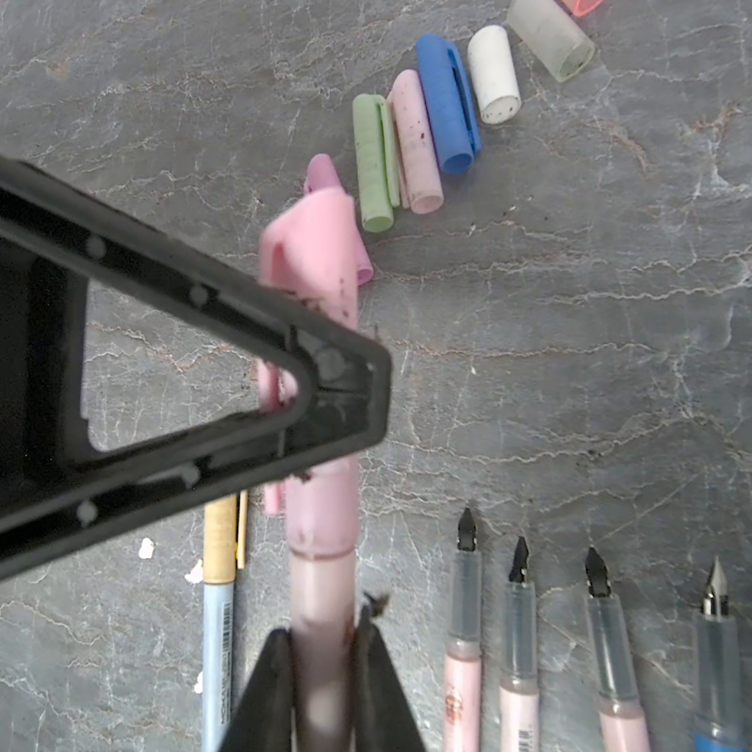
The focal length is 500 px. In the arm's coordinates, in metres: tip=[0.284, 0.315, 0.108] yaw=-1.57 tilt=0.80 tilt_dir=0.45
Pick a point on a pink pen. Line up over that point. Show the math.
Pink pen: pixel (321, 593)
Spot straight below the gripper: (426, 591)
Gap right in the picture ≈ 0.006 m (measured parallel to the ground, though from here the point appears left of the landing spot)
Gap up in the picture ≈ 0.013 m
Picture right, in the arm's axes = (cos(yaw), sin(yaw)) = (cos(-1.57), sin(-1.57)) = (0.001, -1.000)
Picture up, in the arm's axes = (-sin(yaw), cos(yaw)) = (1.000, 0.001)
Move = gap right × picture right + gap up × picture up = 0.006 × (0.001, -1.000) + 0.013 × (1.000, 0.001) = (0.013, -0.006) m
New position = tip + move = (0.284, 0.315) + (0.013, -0.006) = (0.297, 0.309) m
Length of the move = √(0.013² + (-0.006)²) = 0.014 m
Lined up before the move (within 0.02 m)? 0.014 < 0.02, so yes
